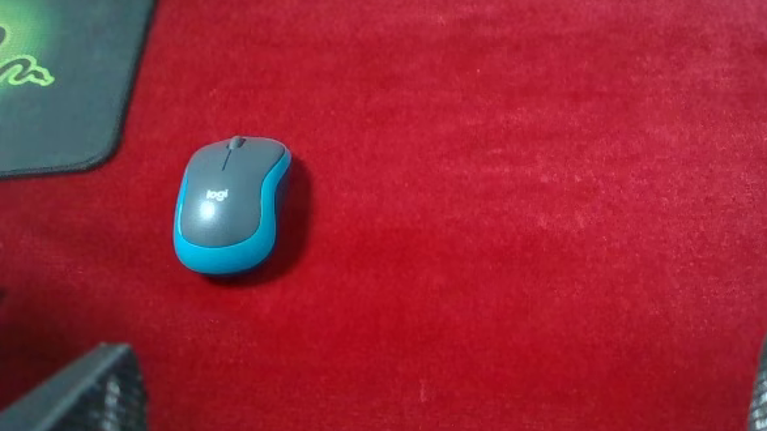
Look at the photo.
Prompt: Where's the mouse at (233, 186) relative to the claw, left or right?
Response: It's left for the mouse at (233, 186).

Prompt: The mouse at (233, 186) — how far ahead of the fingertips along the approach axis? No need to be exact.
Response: The mouse at (233, 186): 294 mm.

